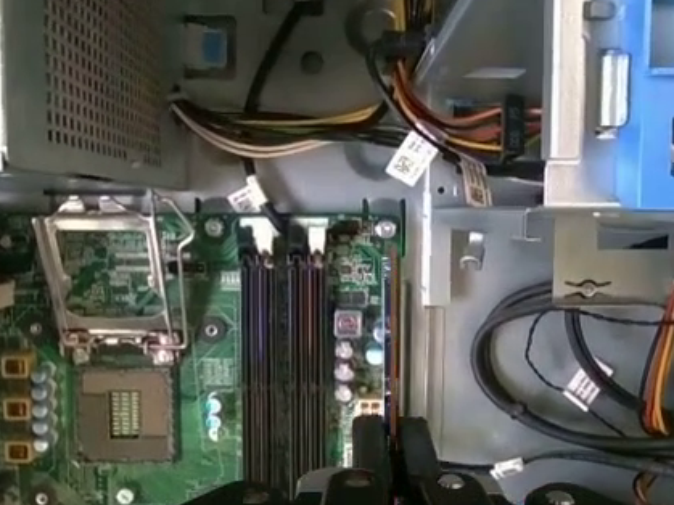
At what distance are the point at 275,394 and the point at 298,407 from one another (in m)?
0.011

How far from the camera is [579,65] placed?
0.116m

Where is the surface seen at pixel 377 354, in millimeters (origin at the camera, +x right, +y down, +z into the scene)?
(17, 43, 265)

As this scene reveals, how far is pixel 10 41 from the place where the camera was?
127 millimetres

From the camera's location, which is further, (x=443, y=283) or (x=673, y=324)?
(x=443, y=283)

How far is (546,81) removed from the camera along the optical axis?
120mm

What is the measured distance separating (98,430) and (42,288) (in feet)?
0.213

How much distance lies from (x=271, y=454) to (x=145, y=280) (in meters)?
0.091

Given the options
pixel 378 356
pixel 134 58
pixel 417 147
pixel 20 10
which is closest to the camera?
pixel 20 10

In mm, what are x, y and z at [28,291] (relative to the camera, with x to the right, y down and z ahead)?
(-131, 17, 270)

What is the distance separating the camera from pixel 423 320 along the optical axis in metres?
0.282

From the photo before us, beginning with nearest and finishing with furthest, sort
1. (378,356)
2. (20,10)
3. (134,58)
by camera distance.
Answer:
1. (20,10)
2. (134,58)
3. (378,356)

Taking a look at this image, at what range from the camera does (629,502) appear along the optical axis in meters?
0.282

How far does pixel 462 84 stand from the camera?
0.225m

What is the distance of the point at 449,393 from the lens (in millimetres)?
289

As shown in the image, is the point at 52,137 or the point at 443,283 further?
the point at 443,283

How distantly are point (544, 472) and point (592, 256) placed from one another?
114mm

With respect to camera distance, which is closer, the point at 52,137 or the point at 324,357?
the point at 52,137

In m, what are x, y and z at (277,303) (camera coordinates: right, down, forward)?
(-0.025, 0.021, 0.264)

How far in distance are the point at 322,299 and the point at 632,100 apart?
0.547ft

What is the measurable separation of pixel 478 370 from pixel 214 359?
115 millimetres

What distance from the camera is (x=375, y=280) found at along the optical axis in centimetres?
27.0

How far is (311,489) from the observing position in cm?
12.0
